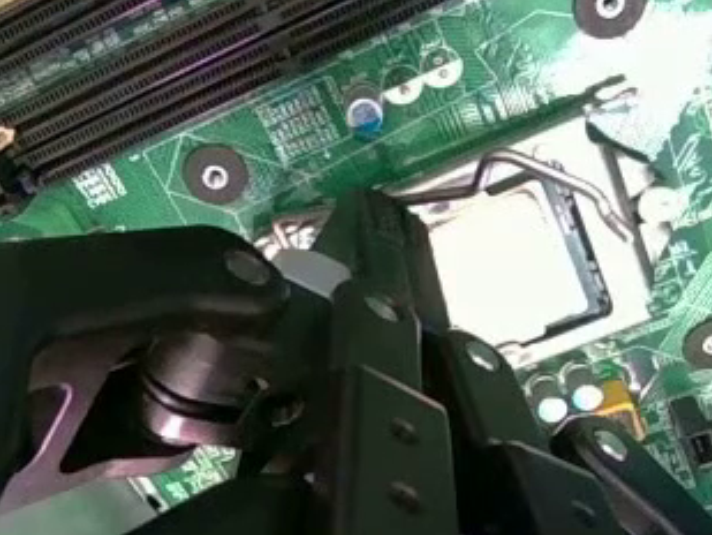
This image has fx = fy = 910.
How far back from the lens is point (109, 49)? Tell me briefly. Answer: The camera is separated from point (109, 49) by 15.8 centimeters.
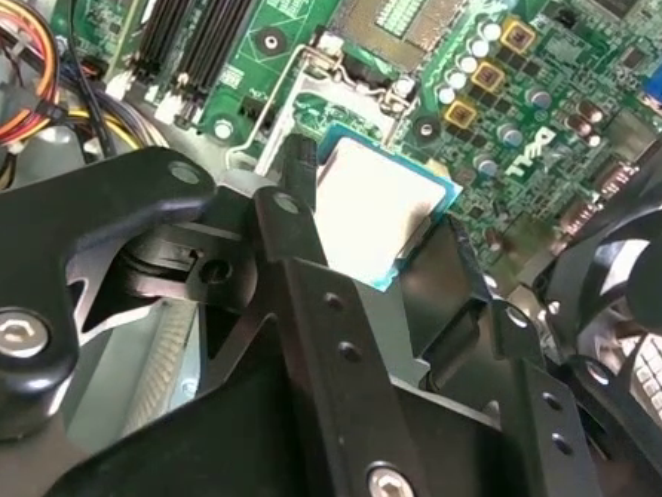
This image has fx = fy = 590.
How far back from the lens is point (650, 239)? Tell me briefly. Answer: The camera is separated from point (650, 239) by 20.2 centimeters.
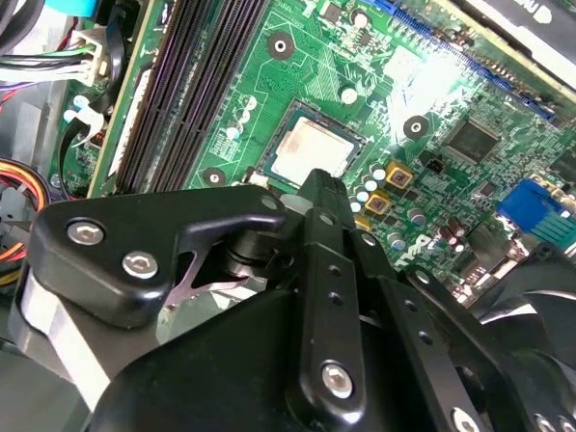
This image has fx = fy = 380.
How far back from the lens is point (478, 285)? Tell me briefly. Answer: The camera is separated from point (478, 285) by 23.0 centimeters.
